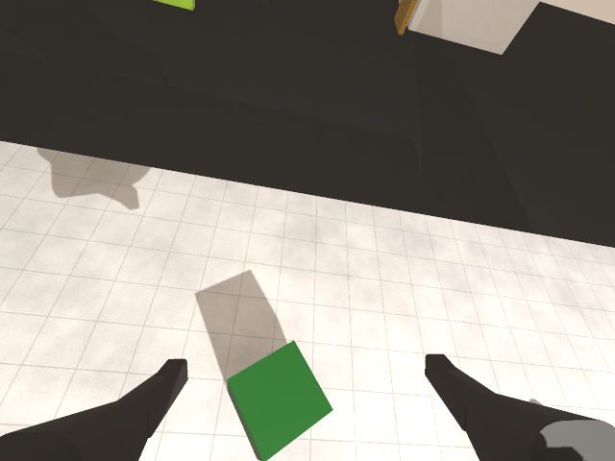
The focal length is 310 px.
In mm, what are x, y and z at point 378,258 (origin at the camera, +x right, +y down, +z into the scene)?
(64, 26, 278)

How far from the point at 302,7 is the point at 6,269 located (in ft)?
8.003

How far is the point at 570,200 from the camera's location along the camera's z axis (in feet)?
4.818

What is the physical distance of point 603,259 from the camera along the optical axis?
343mm

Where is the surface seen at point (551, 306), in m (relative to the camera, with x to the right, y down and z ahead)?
(0.230, 0.072, 0.289)

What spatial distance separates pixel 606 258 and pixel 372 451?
351mm

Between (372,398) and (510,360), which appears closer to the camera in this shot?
(372,398)

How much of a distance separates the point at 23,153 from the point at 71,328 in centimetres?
17.1

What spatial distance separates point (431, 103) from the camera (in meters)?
1.715

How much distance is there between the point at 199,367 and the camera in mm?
198

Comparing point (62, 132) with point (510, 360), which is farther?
point (62, 132)

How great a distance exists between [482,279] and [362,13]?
2.568m

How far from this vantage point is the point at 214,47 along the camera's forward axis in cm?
155.9

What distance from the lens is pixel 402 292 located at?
26.3 centimetres

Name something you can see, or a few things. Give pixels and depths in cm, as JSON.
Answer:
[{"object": "block", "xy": [277, 400], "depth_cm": 16.0}]

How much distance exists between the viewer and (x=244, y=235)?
0.261 meters

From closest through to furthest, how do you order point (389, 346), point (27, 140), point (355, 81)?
1. point (389, 346)
2. point (27, 140)
3. point (355, 81)

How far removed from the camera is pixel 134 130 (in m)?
1.124
